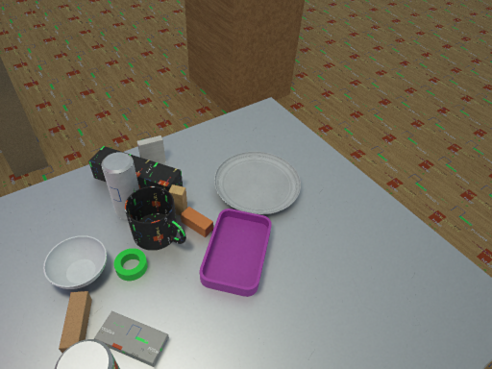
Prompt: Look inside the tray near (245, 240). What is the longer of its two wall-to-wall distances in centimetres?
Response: 15.1

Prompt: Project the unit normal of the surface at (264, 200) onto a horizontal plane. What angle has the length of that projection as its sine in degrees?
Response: 0

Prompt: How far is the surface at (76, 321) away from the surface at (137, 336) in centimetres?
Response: 9.4

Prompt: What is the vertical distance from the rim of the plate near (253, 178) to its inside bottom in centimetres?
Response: 1.2

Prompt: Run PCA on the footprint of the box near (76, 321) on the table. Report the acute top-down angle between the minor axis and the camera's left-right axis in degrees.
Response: 10

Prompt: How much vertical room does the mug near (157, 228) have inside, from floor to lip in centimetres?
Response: 7.4

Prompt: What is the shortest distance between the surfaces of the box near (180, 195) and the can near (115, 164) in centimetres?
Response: 5.5

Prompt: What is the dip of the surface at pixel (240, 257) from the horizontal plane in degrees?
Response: 0

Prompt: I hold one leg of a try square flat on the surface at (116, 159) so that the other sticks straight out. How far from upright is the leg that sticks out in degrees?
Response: 0

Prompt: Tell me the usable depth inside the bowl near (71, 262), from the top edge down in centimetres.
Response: 3.5

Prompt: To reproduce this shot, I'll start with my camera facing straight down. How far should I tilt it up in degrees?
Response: 43

